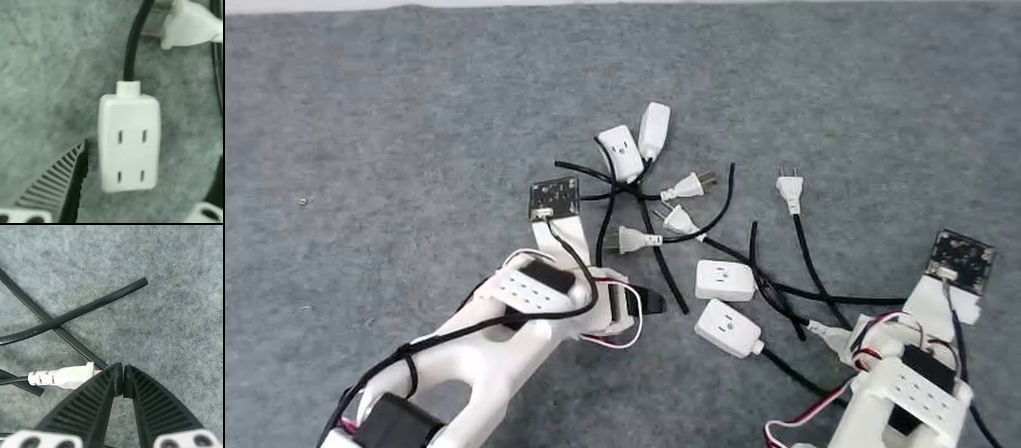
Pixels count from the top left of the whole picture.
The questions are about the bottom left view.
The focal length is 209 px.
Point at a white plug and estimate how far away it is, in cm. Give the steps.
Pixel: (62, 377)
Edge pixels: (62, 367), (66, 388)
Size in the image = sqrt((66 - 62)^2 + (388 - 367)^2) = 21 px
Real size ≈ 1.3 cm
Distance = focal length * real size / size in the image = 209 * 1.3 / 21 = 12.9 cm
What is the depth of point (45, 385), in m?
0.141
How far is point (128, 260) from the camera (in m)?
0.144
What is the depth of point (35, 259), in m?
0.140
